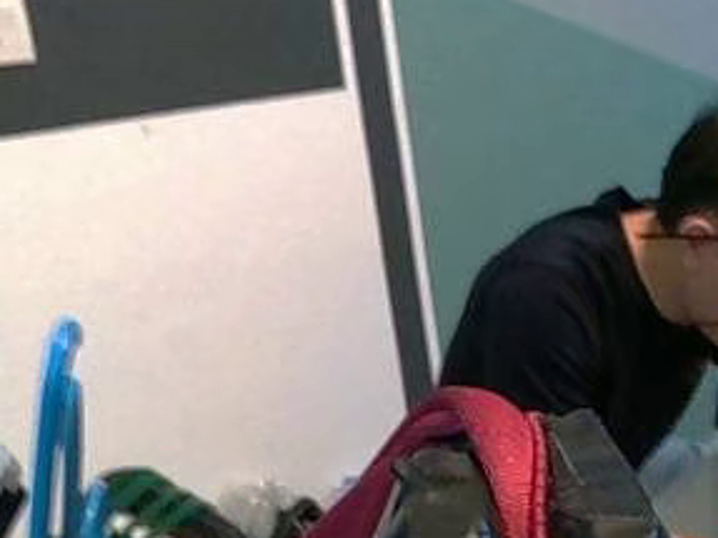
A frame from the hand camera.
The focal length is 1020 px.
the point at (626, 394) range from camera: 96.3 cm
farther of the point at (621, 406) and the point at (584, 501): the point at (621, 406)
the point at (711, 176) z-depth: 91.0 cm
estimated 3D distance, the point at (711, 176) to the point at (626, 394): 22.0 cm
